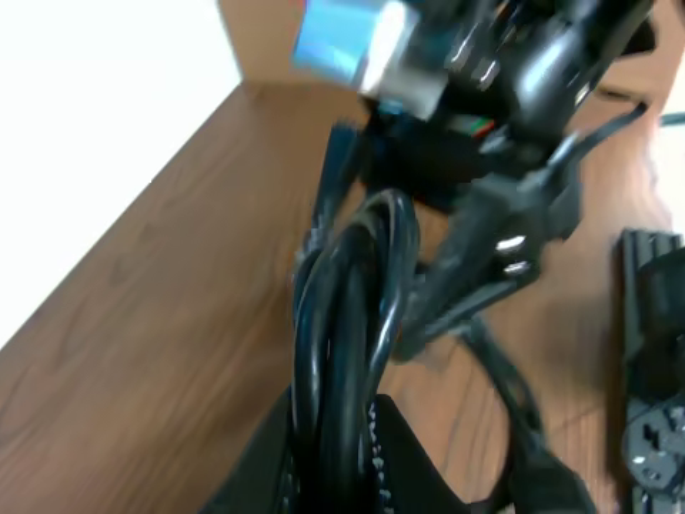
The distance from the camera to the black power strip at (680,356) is 0.33 m.
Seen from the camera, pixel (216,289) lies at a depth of 0.62 m.
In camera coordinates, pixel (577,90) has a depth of 0.19 m.
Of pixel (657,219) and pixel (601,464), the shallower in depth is pixel (601,464).
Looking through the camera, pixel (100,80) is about 0.70 m away.
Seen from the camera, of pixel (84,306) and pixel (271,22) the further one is pixel (271,22).
